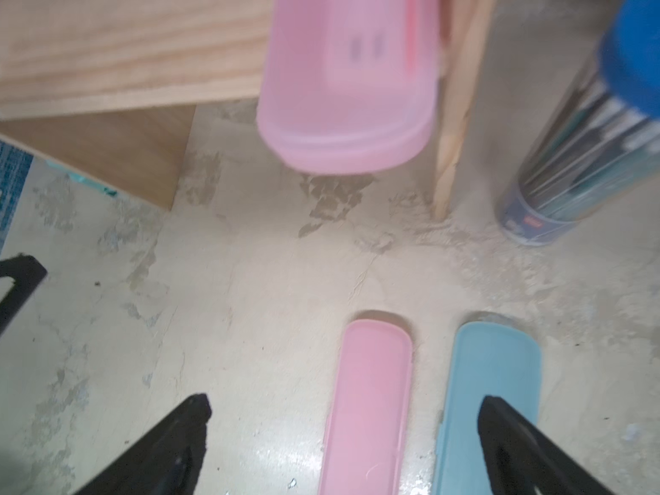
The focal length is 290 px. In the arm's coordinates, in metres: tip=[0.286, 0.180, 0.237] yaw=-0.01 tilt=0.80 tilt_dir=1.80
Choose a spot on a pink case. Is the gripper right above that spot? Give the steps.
Pink case: at (346, 88)
Spot straight below the gripper: (394, 371)
Error right in the picture ≈ 0.004 m
Error up in the picture ≈ 0.113 m
Picture right, in the arm's axes = (cos(yaw), sin(yaw)) = (cos(-0.01), sin(-0.01)) = (1.000, -0.010)
Picture up, in the arm's axes = (-sin(yaw), cos(yaw)) = (0.010, 1.000)
Move = error right · picture right + error up · picture up = 0.004 · (1.000, -0.010) + 0.113 · (0.010, 1.000) = (0.005, 0.113) m
Target = tip + move = (0.286, 0.180) + (0.005, 0.113) = (0.291, 0.293) m
Distance to move = √(0.005² + 0.113²) = 0.113 m
Lined up (within 0.02 m)? 0.113 ≥ 0.02, so no
